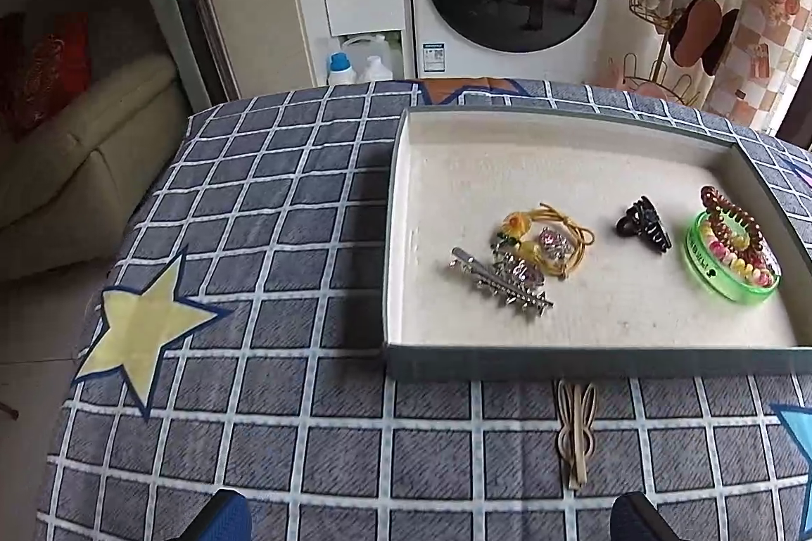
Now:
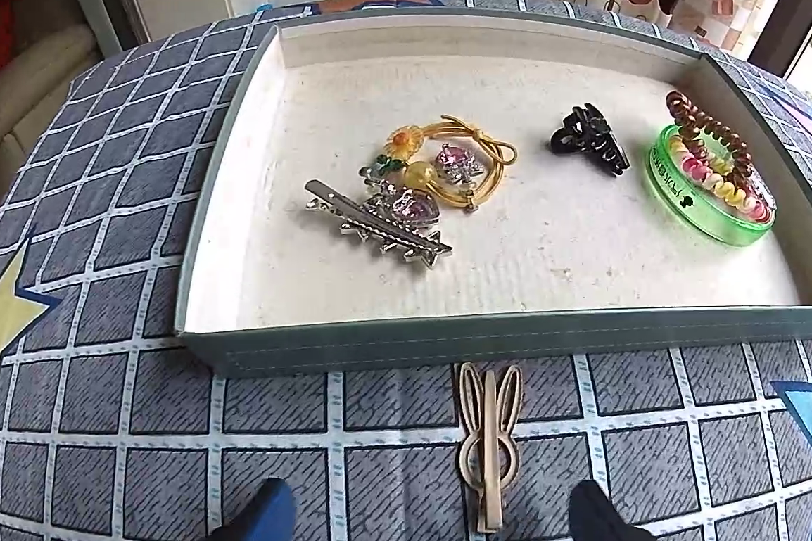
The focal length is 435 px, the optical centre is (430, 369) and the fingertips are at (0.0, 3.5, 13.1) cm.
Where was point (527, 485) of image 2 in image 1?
[600, 460]
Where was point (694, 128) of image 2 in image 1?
[720, 215]
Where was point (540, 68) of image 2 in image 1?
[606, 159]
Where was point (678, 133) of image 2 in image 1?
[708, 219]
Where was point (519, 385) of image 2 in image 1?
[595, 396]
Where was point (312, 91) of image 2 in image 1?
[435, 171]
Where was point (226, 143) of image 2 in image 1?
[394, 213]
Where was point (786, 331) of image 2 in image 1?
[781, 367]
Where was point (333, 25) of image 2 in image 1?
[449, 115]
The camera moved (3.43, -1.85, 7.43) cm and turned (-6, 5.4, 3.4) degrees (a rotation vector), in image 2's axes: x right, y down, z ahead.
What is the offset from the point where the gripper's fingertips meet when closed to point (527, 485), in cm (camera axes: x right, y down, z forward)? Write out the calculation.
In image 1: (600, 460)
Lens distortion: small
Corrected for the turn = (600, 460) rotated by (6, -5.4, -3.4) degrees = (556, 403)
Disparity in y = 403 - 485 = -82 px
Pixels from centre = 403 - 369 = 34 px
Depth = (focal length * move down - pixels from centre * move ahead) / disparity = (435 * (-1.85) - 34 * 7.43) / (-82) = (-804.75 - 252.62) / (-82) = -1057.37 / (-82) = 12.9 cm
Right of the camera ~ 3.0 cm
Down from the camera ~ 3.6 cm
Offset = (right, down, depth) - fingertips = (3.0, 3.6, 12.9) - (0.0, 3.5, 13.1) = (3.0, 0.1, -0.2) cm
Between the fingers? maybe
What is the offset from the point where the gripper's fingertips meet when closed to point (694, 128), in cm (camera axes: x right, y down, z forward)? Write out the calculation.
In image 1: (720, 215)
Lens distortion: too large to triangulate
Depth by eye ~ 16.0 cm
Right of the camera ~ 12.9 cm
Down from the camera ~ -11.8 cm
Offset = (right, down, depth) - fingertips = (12.9, -11.8, 16.0) - (0.0, 3.5, 13.1) = (12.9, -15.3, 2.9) cm
Between the fingers? no
